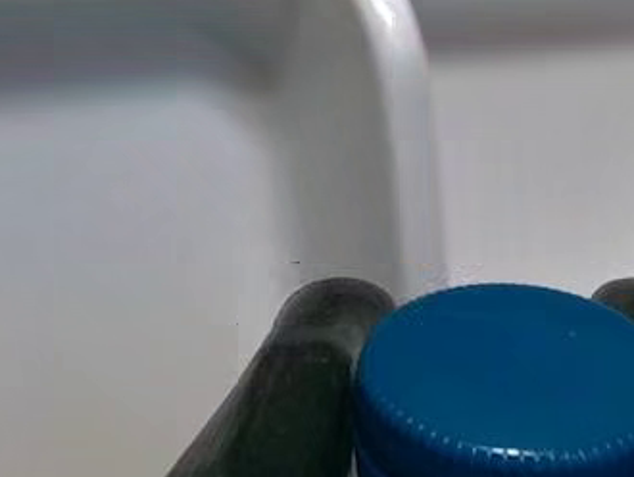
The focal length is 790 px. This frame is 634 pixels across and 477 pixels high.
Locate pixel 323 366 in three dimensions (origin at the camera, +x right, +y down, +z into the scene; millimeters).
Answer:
(1, 12, 74)

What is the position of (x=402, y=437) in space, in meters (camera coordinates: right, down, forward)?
(0.007, 0.016, 0.064)

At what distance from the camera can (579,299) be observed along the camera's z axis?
3.14 inches

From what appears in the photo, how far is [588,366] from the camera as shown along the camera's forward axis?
0.069 m

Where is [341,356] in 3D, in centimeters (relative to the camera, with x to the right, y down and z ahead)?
(0.2, 1.1, 7.6)

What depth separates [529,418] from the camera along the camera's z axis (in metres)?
0.063

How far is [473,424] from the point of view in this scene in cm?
6.3

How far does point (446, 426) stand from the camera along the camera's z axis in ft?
0.208

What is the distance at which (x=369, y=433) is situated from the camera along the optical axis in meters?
0.068

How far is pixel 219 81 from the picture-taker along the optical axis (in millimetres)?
180

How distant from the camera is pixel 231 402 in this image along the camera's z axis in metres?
0.074

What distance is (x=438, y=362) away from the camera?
0.071m
